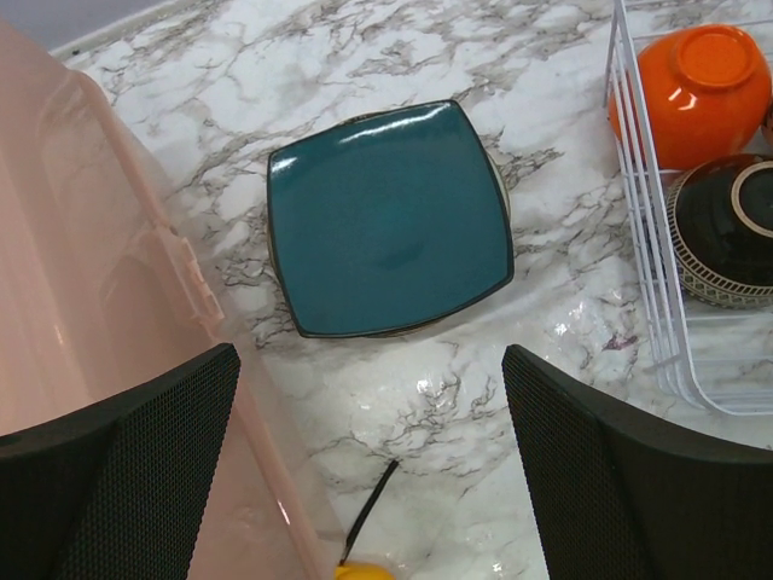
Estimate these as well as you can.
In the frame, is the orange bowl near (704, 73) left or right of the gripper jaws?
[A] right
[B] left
A
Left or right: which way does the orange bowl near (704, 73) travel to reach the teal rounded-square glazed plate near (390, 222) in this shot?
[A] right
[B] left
B
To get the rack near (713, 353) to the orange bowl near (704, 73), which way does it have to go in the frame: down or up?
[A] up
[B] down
A
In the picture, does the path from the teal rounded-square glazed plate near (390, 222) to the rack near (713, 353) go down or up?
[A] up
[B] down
B
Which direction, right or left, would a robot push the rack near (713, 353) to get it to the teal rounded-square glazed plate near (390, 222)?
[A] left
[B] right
A
